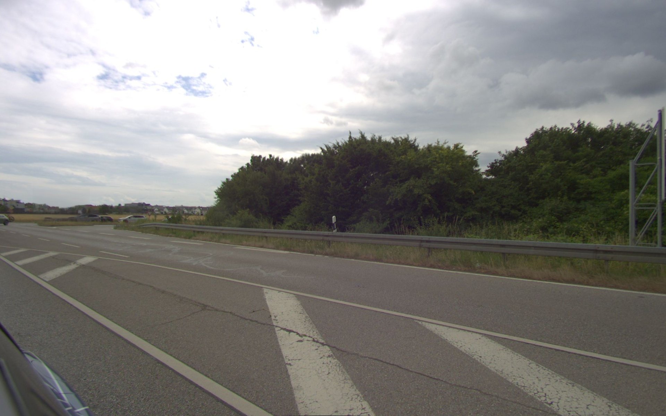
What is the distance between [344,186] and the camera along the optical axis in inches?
815

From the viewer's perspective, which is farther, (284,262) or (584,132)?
(584,132)

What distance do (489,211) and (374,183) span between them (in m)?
6.44

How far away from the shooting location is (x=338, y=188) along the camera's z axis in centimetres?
1954

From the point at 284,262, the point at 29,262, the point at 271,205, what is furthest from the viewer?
the point at 271,205

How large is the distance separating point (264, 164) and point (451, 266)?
38154 millimetres

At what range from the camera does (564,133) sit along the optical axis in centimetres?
1993

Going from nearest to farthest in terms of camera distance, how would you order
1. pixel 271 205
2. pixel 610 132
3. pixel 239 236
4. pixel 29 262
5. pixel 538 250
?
pixel 538 250
pixel 29 262
pixel 239 236
pixel 610 132
pixel 271 205

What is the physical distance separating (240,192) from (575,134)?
22.6 meters

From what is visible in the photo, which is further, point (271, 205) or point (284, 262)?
point (271, 205)

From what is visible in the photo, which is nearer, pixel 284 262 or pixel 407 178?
pixel 284 262

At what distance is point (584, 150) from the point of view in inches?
678

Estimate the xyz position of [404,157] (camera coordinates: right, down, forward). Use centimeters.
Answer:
(421, -266, 1907)

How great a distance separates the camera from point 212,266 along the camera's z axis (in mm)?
9657

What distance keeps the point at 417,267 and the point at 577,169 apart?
12.6m

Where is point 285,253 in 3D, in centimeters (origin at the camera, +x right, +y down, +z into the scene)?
(-153, 163, 1244)

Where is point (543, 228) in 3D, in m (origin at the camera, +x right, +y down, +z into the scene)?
(9.41, 0.93, 15.12)

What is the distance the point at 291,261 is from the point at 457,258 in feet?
15.3

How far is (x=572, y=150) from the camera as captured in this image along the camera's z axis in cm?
1876

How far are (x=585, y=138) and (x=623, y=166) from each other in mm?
2563

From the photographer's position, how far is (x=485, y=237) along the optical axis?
34.1ft

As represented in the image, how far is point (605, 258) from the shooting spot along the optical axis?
7090 millimetres

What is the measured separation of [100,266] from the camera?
9.80 meters
